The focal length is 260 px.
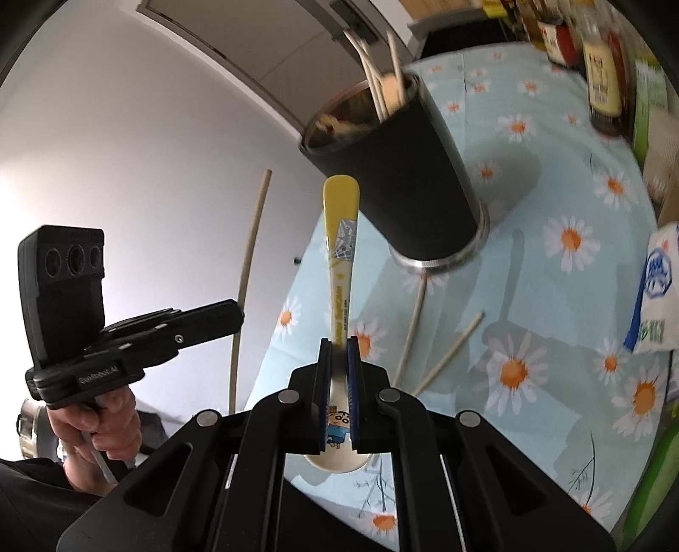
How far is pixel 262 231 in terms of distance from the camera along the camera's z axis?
4.976 feet

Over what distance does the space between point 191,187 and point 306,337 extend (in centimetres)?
124.1

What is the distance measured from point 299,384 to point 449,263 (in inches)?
7.81

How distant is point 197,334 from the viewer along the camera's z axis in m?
0.130

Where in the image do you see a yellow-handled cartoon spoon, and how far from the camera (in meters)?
(340,255), 0.114 meters

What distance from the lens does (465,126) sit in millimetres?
298

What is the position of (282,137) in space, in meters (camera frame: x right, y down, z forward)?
(-0.354, -0.955, 1.508)

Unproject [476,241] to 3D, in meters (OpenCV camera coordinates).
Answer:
(0.137, -0.039, 0.227)

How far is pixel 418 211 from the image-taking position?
0.606 feet

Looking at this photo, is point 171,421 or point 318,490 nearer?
point 318,490

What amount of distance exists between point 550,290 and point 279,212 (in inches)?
62.29

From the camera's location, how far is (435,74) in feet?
1.345

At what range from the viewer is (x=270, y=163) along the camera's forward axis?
148.2 centimetres

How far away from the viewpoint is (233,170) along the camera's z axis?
1314mm

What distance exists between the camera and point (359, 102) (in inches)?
7.46

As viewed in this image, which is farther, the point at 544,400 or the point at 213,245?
the point at 213,245

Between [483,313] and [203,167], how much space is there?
1445 mm

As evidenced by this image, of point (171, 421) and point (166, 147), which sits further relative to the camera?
point (171, 421)
